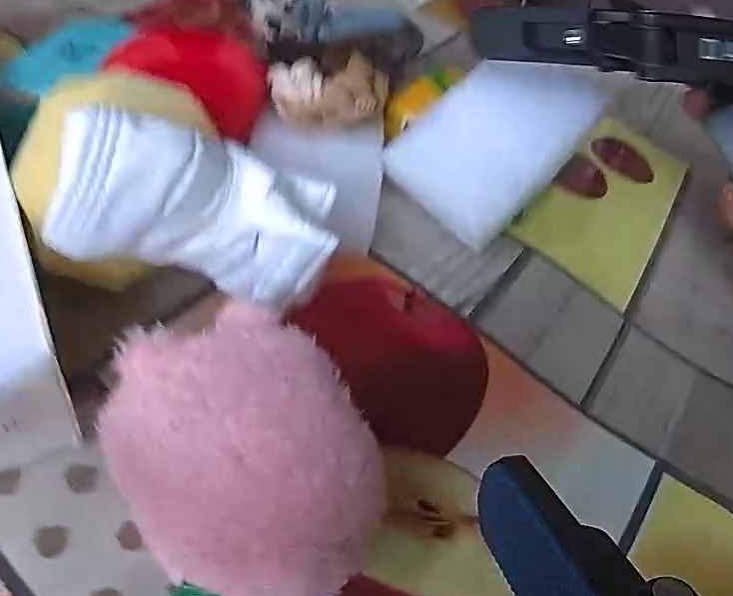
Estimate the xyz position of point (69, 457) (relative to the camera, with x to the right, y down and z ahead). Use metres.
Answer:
(-0.083, 0.046, 0.156)

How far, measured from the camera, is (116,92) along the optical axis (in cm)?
16.8

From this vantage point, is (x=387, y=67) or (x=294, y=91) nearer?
(x=294, y=91)

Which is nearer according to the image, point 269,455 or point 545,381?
point 269,455

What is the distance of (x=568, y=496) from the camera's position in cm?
18.1

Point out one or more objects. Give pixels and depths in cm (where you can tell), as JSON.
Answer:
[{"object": "braided rope toy", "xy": [320, 85]}, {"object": "yellow plush", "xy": [43, 150], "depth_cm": 15.9}, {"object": "white folded cloth", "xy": [181, 208], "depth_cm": 15.7}, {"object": "white foam sheet", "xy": [493, 150], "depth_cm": 22.8}, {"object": "red ball", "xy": [201, 66], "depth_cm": 22.3}, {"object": "fluffy pink plush ball", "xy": [243, 459], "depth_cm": 12.4}]

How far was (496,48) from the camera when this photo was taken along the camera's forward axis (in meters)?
0.196

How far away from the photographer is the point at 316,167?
0.231 meters

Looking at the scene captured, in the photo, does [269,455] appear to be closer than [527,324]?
Yes

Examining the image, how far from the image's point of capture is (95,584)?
0.134m

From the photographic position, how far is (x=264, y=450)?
0.126 metres

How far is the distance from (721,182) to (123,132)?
13.81 inches

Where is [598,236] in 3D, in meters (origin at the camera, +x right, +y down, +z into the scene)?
(0.110, -0.028, 0.272)

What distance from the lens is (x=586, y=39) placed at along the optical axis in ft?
0.561

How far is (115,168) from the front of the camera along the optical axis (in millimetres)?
142

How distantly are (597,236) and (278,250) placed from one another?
167 mm

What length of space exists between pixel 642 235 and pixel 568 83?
97 millimetres

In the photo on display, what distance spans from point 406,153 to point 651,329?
0.409ft
